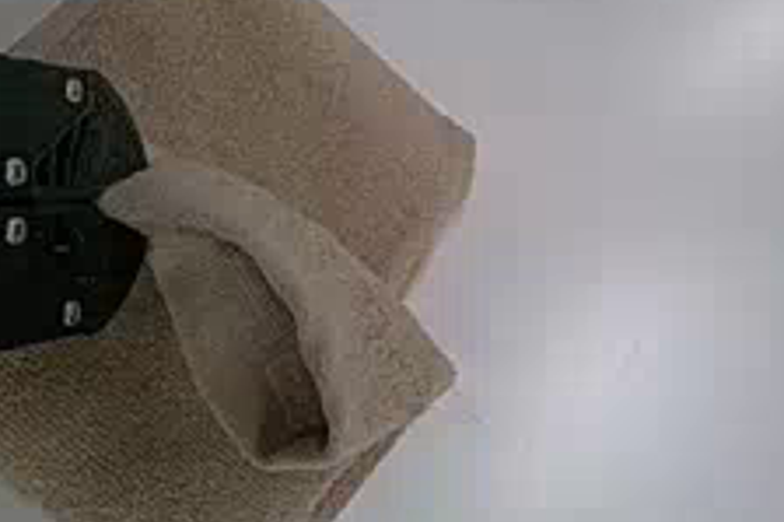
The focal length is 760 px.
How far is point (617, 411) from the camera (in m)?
0.40
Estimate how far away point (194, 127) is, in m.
0.29
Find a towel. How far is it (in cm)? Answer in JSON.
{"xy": [264, 40], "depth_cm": 30.8}
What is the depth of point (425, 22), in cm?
39.6
